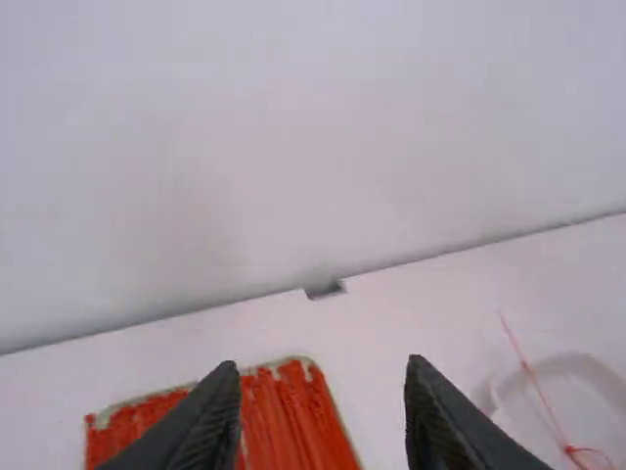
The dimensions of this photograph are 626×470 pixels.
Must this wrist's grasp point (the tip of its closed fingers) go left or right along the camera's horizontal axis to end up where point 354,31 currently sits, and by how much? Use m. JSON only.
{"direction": "right", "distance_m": 0.037}

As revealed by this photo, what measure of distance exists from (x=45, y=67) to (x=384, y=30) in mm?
350

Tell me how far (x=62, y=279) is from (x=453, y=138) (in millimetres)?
569

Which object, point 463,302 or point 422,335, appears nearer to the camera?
point 422,335

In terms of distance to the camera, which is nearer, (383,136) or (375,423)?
(375,423)

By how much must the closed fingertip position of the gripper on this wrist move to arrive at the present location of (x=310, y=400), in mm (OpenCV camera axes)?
(-13, 155, 351)

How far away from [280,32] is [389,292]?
40.4 centimetres

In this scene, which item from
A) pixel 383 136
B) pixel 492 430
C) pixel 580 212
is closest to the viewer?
pixel 492 430

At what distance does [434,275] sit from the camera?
2.168ft

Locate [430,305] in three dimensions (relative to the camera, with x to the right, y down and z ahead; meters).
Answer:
(0.173, 0.104, 0.603)

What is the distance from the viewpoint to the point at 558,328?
22.87 inches

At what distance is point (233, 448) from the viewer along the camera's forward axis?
8.6 centimetres

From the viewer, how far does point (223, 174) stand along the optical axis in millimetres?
470

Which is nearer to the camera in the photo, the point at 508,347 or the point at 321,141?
the point at 321,141

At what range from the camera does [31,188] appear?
0.40 meters

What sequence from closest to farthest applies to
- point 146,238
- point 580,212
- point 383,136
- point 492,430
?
point 492,430 < point 146,238 < point 383,136 < point 580,212

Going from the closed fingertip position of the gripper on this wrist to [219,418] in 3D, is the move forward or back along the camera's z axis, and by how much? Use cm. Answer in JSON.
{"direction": "back", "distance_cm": 1.9}

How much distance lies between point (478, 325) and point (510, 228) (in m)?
0.29

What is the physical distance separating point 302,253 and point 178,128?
10.26 inches

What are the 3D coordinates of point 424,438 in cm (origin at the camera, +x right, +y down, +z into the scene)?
(2.2, 4.2, 8.0)

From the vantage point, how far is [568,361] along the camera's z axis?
0.50m

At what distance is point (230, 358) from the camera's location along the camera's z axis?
498mm

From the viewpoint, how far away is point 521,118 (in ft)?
2.00

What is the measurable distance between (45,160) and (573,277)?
2.653 ft

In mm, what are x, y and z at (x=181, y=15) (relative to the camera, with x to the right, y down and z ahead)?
(-133, -211, 358)

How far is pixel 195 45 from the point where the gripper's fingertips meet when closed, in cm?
38.3

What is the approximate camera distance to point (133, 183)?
434 mm
